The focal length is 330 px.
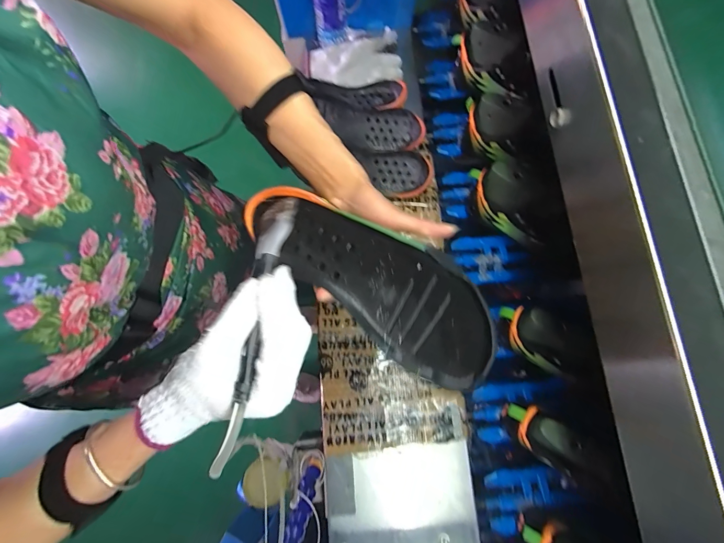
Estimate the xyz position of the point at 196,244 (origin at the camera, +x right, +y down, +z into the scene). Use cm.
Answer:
(-18.6, -3.0, 37.6)

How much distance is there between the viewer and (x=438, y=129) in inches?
27.86

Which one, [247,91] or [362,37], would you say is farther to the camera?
[362,37]

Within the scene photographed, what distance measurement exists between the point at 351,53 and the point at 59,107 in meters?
0.625

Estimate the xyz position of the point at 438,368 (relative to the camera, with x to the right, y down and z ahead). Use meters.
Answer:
(0.066, 0.083, 0.286)

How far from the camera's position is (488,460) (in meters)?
0.751

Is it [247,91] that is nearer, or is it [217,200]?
[247,91]

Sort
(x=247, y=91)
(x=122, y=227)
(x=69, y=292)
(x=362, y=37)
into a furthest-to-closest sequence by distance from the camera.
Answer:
(x=362, y=37) > (x=247, y=91) > (x=122, y=227) > (x=69, y=292)

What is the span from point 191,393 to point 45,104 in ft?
0.631

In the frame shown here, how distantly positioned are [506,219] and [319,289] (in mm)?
421

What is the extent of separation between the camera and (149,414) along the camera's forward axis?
0.251 m

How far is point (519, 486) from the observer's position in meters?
0.570

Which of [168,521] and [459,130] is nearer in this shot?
[459,130]

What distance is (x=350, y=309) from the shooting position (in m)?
0.320

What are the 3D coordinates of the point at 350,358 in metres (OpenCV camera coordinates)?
(-0.020, 0.151, 0.583)

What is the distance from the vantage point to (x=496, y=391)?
1.968 ft

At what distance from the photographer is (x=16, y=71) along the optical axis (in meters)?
0.169

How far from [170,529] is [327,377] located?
1518mm

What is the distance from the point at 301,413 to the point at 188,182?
1.136 m

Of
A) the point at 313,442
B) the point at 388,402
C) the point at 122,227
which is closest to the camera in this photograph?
the point at 122,227

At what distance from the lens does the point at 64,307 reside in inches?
7.98

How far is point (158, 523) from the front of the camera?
1506 mm

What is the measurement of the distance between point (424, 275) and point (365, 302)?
6.2cm
